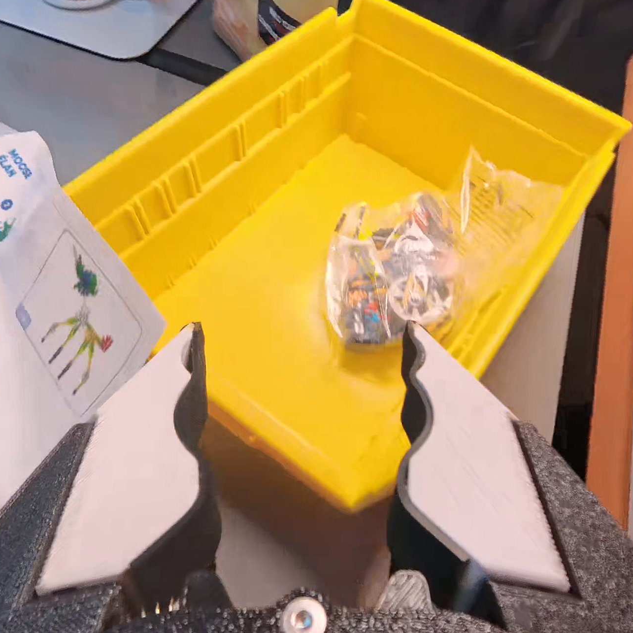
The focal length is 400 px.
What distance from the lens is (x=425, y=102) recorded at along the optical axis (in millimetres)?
336

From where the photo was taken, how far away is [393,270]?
0.277m

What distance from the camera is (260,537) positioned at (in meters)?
0.217

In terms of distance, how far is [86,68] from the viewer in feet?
1.348

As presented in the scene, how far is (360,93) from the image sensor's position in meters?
0.364

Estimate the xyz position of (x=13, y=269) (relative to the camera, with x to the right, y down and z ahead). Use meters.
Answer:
(-0.124, -0.017, 0.164)

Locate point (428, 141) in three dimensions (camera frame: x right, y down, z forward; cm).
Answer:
(9.3, -14.0, 35.3)

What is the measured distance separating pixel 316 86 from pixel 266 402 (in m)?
0.244

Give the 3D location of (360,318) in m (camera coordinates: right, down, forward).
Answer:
(0.029, 0.005, 0.263)

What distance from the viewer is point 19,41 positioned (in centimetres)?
42.0

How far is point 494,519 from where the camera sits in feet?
0.214

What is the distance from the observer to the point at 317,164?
37.4 centimetres

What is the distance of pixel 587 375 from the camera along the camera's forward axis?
290mm
